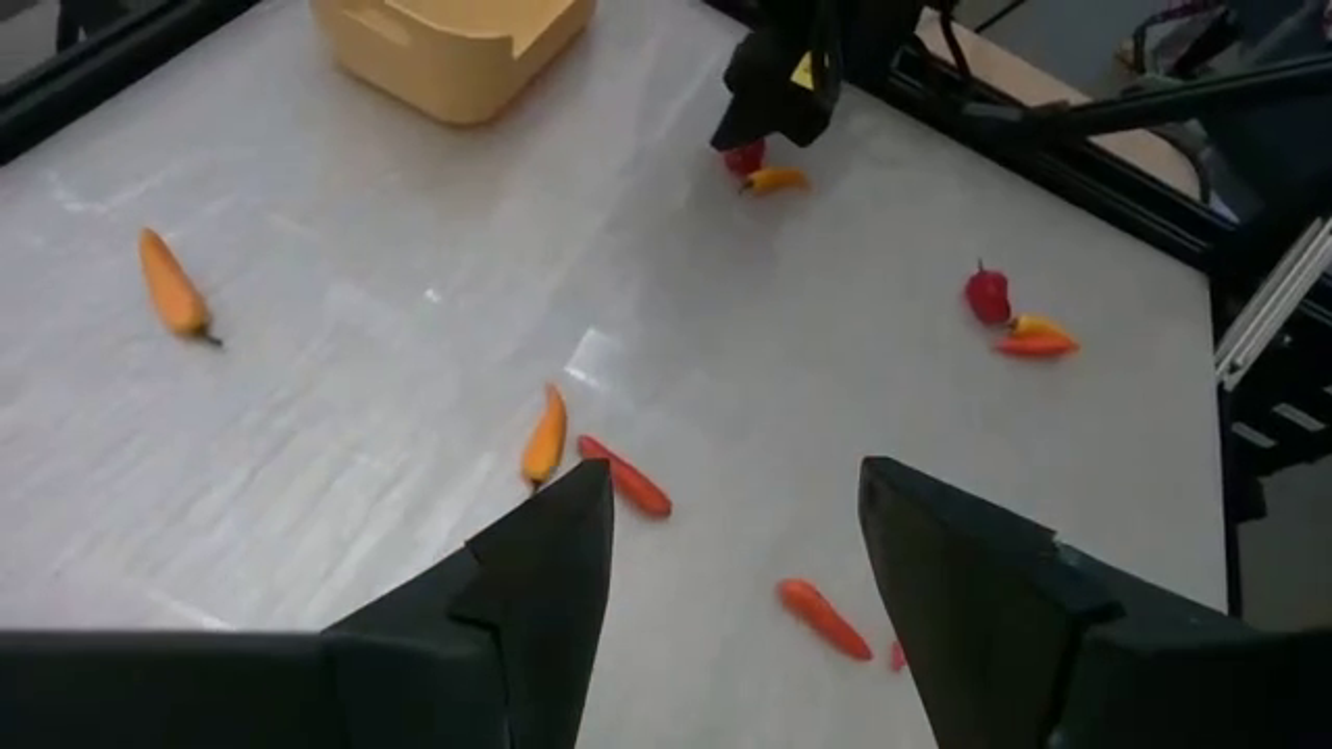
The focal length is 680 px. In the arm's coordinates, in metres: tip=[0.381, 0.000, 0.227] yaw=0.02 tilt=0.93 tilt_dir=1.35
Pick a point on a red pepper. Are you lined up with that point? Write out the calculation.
Red pepper: pixel (987, 283)
Spot straight below the gripper: (538, 680)
Gap right in the image ≈ 0.281 m
Gap up in the image ≈ 0.260 m
Image right, in the arm's axes = (cos(yaw), sin(yaw)) = (cos(0.02), sin(0.02)) = (1.000, 0.020)
Image up, in the arm's axes = (-sin(yaw), cos(yaw)) = (-0.020, 1.000)
Move = gap right · image right + gap up · image up = 0.281 · (1.000, 0.020) + 0.260 · (-0.020, 1.000) = (0.276, 0.266) m
Goal = tip + move = (0.381, 0.000) + (0.276, 0.266) = (0.657, 0.266) m
Distance to move = √(0.276² + 0.266²) = 0.383 m
Lined up (within 0.02 m)? 0.383 ≥ 0.02, so no
